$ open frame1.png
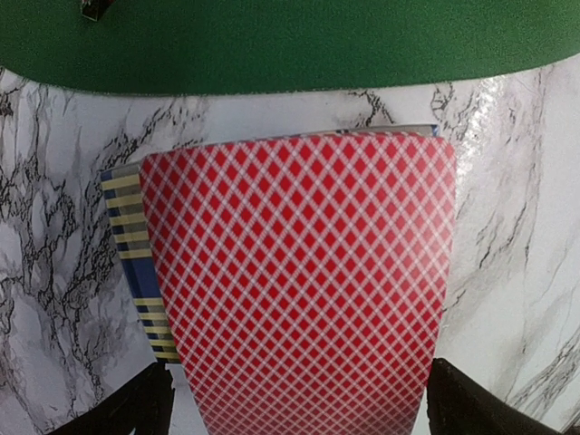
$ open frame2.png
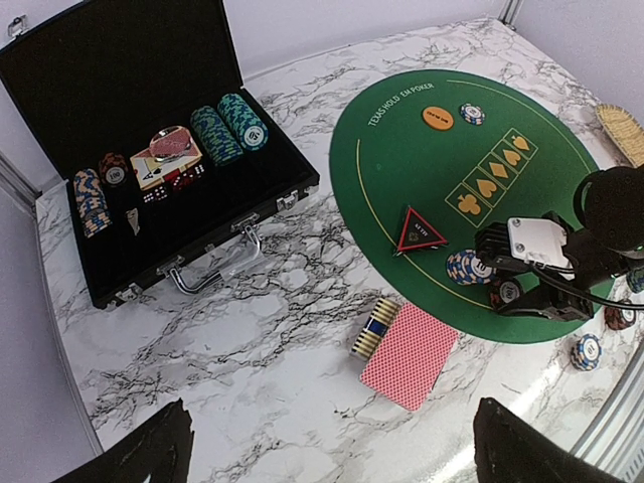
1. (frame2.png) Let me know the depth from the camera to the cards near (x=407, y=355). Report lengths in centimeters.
29.7
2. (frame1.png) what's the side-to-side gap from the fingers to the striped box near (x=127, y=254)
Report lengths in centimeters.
4.8 left
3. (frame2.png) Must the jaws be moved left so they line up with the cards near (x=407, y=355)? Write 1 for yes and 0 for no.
0
